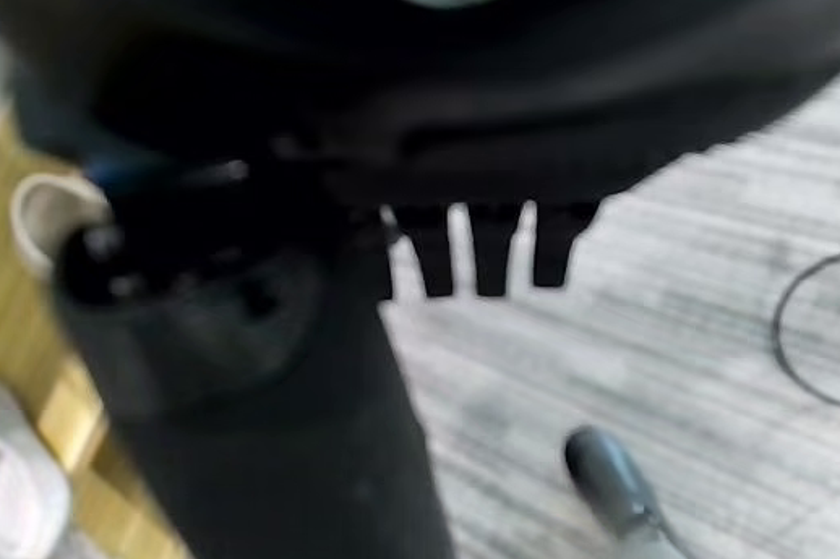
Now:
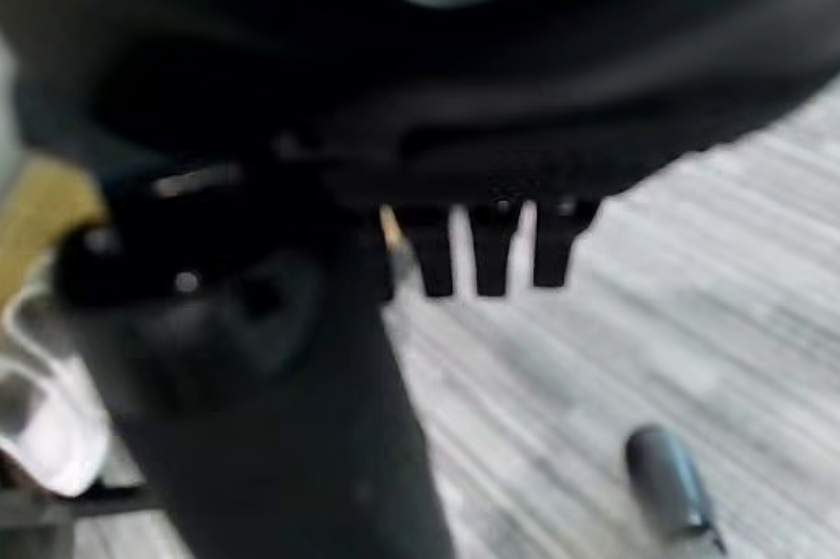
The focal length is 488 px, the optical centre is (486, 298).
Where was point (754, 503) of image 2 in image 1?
[689, 477]
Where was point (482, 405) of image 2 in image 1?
hidden
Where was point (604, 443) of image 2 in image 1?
[543, 454]
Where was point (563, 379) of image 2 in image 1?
[495, 404]
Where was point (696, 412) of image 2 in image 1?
[619, 405]
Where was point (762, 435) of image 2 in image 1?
[681, 411]
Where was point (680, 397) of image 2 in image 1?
[602, 394]
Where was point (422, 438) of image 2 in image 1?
on the gripper
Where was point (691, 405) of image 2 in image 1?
[614, 400]
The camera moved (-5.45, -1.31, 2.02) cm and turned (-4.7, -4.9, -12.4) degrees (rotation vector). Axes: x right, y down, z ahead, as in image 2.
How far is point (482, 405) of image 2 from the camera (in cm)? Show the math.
In image 1: hidden, so can't triangulate
Estimated depth ≈ 63.7 cm
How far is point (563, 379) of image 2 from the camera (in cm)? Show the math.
In image 1: (495, 404)
Lens distortion: small
Without the rotation = (495, 404) rotated by (4.7, 4.9, 12.4) degrees = (518, 367)
Disparity in x = 518 − 563 = -45 px
Pixels from centre = 518 − 486 = 32 px
Depth = (focal length × move right − pixels from centre × move ahead) ÷ disparity = (488 × (-5.45) − 32 × 2.02) ÷ (-45) = (-2659.6 − 64.64) ÷ (-45) = -2724.24 ÷ (-45) = 60.5 cm
